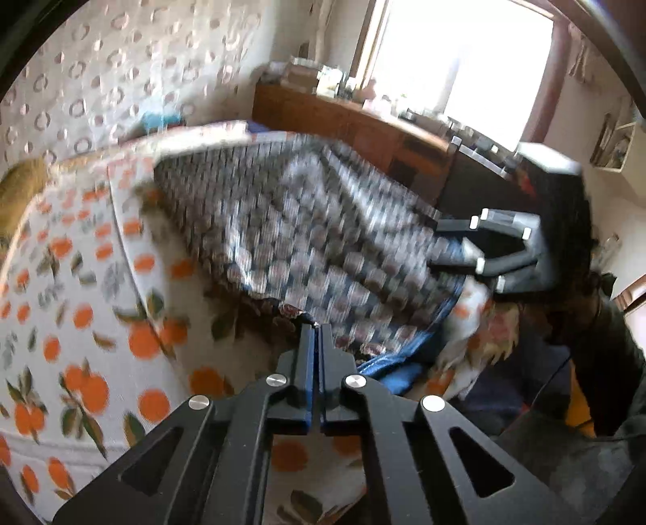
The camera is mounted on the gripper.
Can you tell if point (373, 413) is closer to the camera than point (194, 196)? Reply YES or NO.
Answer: YES
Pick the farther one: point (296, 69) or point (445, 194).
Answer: Point (296, 69)
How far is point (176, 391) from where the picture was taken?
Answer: Approximately 11.1 cm
